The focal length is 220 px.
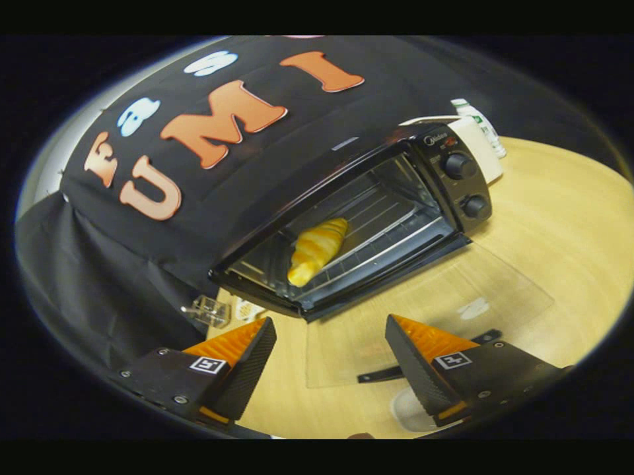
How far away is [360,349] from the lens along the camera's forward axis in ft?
0.810

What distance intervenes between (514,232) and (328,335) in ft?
1.072

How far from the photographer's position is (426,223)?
0.271m

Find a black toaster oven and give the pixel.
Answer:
[363,218]

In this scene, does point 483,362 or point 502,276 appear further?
point 502,276

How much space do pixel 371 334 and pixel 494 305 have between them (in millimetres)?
166

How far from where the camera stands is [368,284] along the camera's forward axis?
0.290m

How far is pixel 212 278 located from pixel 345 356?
0.213m

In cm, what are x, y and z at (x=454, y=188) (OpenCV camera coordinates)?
(14.7, -6.3, 19.4)

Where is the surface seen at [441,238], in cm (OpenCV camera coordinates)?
(15.7, 0.0, 24.2)

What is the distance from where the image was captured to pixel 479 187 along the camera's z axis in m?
0.192

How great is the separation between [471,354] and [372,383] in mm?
189

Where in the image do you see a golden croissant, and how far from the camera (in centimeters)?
(316,250), 32.3 centimeters

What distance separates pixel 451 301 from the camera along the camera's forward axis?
0.213 m

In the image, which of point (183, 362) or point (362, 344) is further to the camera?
point (362, 344)

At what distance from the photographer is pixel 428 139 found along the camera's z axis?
0.172 m

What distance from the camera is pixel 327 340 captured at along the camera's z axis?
0.977ft

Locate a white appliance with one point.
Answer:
(481,148)

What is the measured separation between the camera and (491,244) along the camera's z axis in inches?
8.67

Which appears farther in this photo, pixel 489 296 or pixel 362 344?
pixel 362 344
